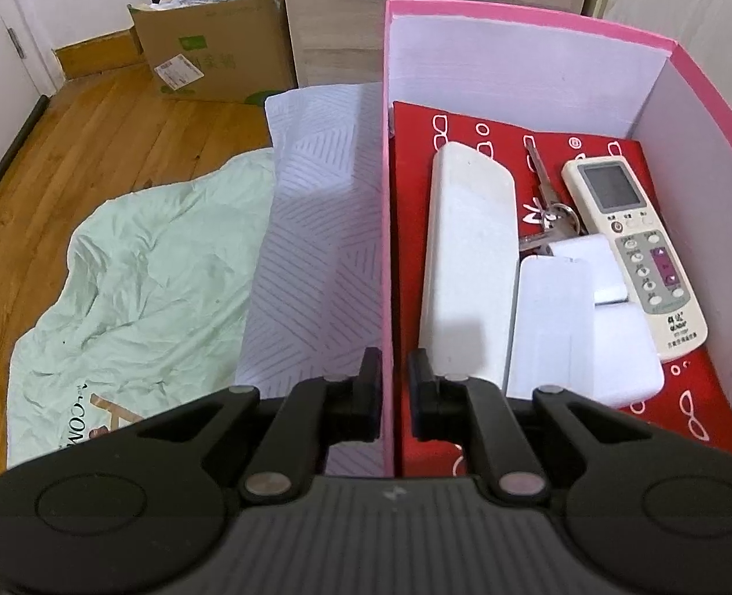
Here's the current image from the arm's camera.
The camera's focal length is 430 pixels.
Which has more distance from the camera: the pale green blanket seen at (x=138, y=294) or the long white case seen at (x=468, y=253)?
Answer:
The pale green blanket.
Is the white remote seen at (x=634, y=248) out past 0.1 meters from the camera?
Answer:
Yes.
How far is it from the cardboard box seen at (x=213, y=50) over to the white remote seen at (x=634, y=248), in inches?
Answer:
32.0 inches.
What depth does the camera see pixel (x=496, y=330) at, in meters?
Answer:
0.193 meters.
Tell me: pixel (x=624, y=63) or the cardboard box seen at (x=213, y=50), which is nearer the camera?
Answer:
Pixel (x=624, y=63).
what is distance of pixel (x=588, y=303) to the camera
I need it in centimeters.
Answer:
19.7 centimeters.
